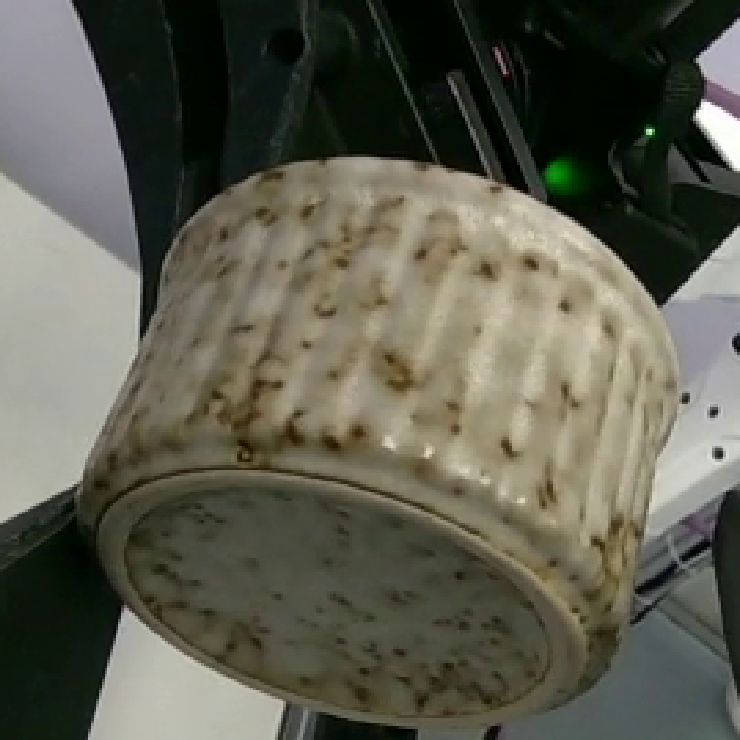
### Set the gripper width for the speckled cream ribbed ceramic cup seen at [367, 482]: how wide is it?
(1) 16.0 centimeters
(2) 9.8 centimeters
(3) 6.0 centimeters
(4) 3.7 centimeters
(3)

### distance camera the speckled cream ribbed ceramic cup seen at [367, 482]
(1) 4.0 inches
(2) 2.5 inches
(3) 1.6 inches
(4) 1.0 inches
(1)

